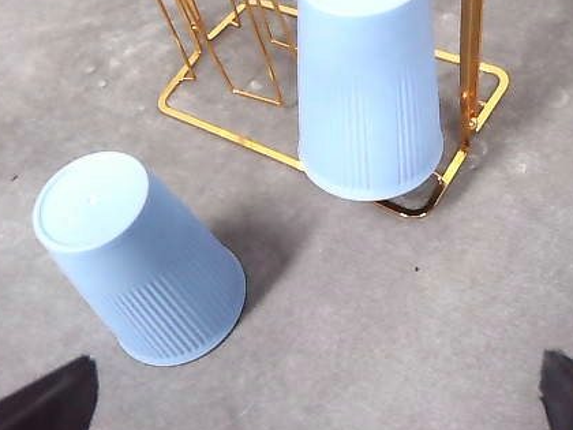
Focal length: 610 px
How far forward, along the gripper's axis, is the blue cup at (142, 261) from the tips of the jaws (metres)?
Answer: 0.151 metres
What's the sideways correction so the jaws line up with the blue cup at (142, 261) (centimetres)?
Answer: 8.1 centimetres to the left
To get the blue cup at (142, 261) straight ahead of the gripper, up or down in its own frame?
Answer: down
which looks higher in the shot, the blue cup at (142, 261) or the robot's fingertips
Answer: the blue cup at (142, 261)
